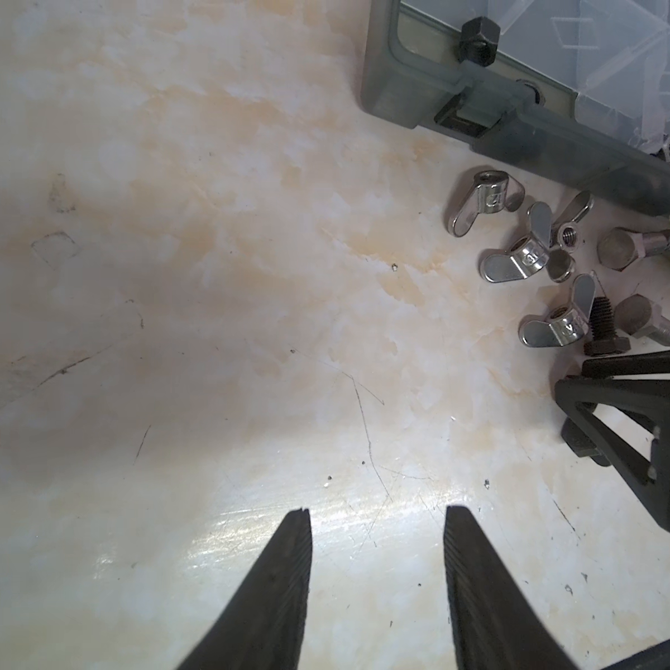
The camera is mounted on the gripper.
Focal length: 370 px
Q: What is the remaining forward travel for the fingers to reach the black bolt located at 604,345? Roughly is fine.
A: Approximately 13 cm
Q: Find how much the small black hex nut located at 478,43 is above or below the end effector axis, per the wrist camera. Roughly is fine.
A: 12 cm up
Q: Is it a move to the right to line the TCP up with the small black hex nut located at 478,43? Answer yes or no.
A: Yes
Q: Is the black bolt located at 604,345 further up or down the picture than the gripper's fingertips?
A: Up
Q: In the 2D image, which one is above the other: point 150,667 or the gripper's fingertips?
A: The gripper's fingertips
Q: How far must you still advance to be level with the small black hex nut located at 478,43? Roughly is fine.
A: Approximately 18 cm
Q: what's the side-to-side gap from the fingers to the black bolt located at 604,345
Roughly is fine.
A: 14 cm right
